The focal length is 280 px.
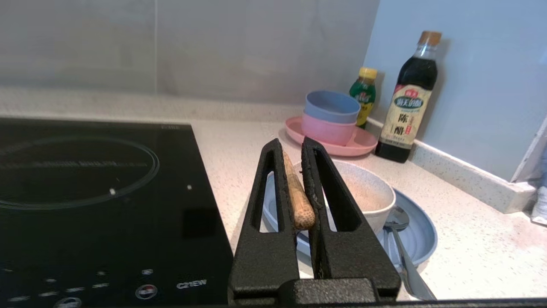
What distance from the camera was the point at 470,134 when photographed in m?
0.491

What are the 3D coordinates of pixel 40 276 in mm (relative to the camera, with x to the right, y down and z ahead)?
(-171, 88, 206)

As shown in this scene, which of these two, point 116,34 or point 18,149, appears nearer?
point 18,149

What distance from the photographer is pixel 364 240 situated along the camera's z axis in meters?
0.082

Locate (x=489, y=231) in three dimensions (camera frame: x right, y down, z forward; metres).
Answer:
(0.301, 0.100, 0.375)

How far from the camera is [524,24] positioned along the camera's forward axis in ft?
1.312

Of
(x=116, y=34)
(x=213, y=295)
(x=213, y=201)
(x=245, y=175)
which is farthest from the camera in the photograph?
(x=116, y=34)

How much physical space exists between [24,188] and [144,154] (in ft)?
0.475

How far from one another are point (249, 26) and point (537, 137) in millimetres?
545

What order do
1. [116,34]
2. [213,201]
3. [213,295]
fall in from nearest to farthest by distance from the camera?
[213,295]
[213,201]
[116,34]

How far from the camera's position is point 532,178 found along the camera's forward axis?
44.2 centimetres

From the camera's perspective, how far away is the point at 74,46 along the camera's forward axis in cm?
52.1

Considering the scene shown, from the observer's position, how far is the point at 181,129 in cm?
54.7

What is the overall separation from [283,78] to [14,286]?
60.1cm

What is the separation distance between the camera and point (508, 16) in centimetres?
41.7

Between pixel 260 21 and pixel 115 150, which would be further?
pixel 260 21

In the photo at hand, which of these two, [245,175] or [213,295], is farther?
[245,175]

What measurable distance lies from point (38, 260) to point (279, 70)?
0.573m

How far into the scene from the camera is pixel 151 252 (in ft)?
0.795

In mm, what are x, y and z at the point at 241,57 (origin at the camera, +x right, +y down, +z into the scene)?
(-67, -227, 626)

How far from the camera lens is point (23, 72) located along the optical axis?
51.1 cm

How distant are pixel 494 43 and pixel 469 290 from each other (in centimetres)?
39.2

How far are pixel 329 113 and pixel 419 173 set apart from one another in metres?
0.210
